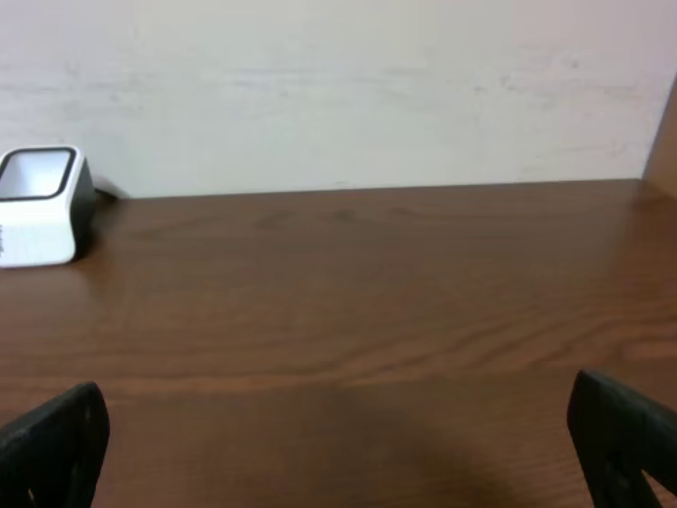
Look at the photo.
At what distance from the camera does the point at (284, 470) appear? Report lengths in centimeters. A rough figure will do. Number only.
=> 27
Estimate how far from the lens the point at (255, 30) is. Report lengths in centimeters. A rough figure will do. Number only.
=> 51
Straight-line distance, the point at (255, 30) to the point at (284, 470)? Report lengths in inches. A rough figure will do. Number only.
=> 18
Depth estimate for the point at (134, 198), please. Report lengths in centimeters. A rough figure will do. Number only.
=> 58
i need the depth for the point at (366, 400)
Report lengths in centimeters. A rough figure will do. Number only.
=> 31
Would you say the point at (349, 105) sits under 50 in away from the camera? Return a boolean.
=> true
